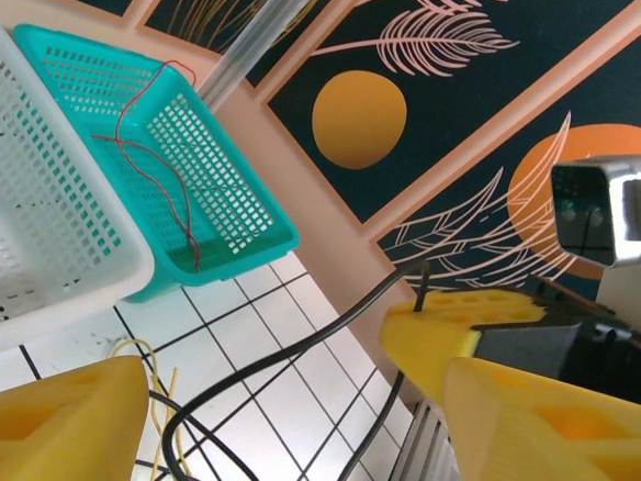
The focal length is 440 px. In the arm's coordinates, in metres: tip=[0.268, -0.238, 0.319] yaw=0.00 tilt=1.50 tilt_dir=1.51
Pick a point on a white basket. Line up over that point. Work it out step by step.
White basket: pixel (62, 253)
Where the gripper would land: below the picture
Error right in the picture ≈ -0.051 m
Error up in the picture ≈ 0.262 m
Picture right, in the arm's axes = (cos(yaw), sin(yaw)) = (cos(0.00), sin(0.00)) = (1.000, 0.000)
Picture up, in the arm's axes = (-sin(yaw), cos(yaw)) = (0.000, 1.000)
Move = error right × picture right + error up × picture up = -0.051 × (1.000, 0.000) + 0.262 × (0.000, 1.000) = (-0.051, 0.262) m
Target = tip + move = (0.268, -0.238) + (-0.051, 0.262) = (0.217, 0.024) m
Length of the move = √((-0.051)² + 0.262²) = 0.267 m
Already lined up (within 0.02 m)? 0.267 ≥ 0.02, so no
